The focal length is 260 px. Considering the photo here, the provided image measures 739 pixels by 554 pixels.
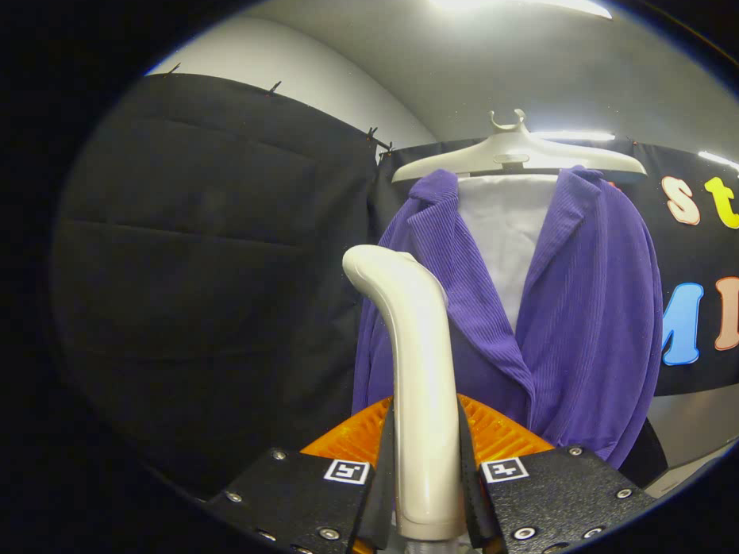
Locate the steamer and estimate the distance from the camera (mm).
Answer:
(420, 386), 108 mm

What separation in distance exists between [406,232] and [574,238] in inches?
7.10

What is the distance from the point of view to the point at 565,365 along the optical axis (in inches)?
7.00

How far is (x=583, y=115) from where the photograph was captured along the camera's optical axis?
1.431 m

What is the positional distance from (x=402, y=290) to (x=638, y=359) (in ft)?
0.833

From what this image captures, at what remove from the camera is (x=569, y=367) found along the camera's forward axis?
6.84 inches

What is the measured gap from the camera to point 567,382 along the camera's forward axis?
0.560ft

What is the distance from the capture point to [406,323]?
0.131m

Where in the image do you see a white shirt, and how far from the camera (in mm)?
(504, 226), 259 mm

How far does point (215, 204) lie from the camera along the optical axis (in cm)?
58.8

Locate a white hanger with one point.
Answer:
(521,155)

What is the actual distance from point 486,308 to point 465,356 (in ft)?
0.190

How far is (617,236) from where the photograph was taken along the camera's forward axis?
17.1 cm

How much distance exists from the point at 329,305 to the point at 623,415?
2.825 ft

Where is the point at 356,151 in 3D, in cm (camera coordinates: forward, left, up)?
(105.9, 9.0, 65.0)

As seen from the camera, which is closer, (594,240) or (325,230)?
(594,240)

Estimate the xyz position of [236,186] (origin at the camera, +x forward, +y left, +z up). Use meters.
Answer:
(0.638, 0.395, 0.290)

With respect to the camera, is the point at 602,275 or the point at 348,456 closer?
the point at 348,456

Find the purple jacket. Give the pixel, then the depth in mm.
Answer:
(583, 307), 181 mm

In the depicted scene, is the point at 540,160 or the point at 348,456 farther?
the point at 540,160

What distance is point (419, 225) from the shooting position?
259 mm
